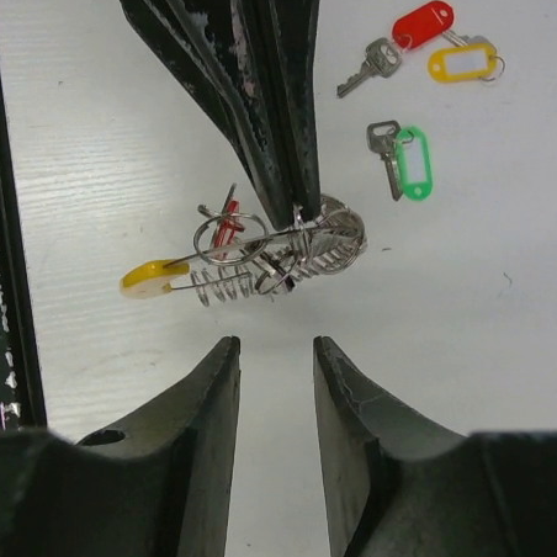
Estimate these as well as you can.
Operator: If an object at the centre and the green-tagged key at (410,141) were listed from left to right, would the green-tagged key at (410,141) be listed before or after the centre object?
Robot: after
Operator: For someone behind the camera facing the same way, is the yellow tag at (454,64) on their right-hand side?
Robot: yes
Operator: The red-tagged key at (429,21) never gets reached by a sideways scan starting at the image centre if the scan goes which way, left or right?
Robot: left
